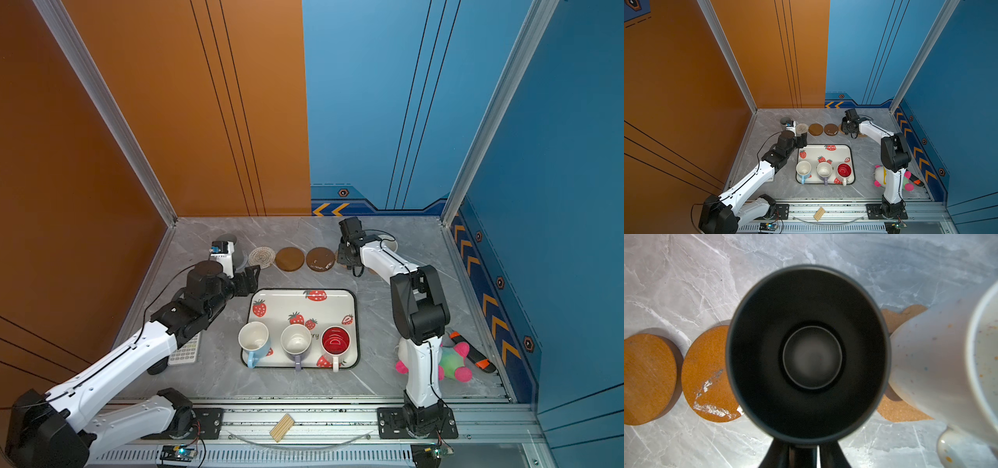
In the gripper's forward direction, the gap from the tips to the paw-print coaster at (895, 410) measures 0.038 metres.
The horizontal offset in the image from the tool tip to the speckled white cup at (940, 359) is 0.072 metres right.
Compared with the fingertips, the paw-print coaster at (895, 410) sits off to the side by 0.100 metres right.
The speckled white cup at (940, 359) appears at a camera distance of 0.070 metres.
